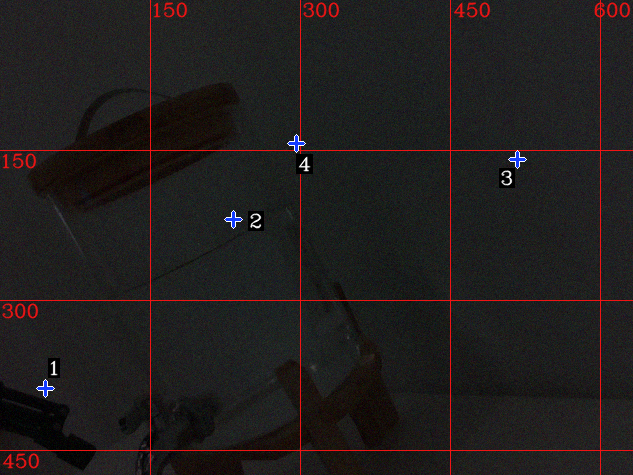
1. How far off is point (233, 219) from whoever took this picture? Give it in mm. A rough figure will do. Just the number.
388
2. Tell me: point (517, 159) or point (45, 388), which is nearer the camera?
point (517, 159)
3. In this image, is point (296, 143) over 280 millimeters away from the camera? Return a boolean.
true
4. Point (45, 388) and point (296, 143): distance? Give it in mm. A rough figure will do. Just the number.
1293
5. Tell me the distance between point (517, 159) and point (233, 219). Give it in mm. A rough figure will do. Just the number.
198
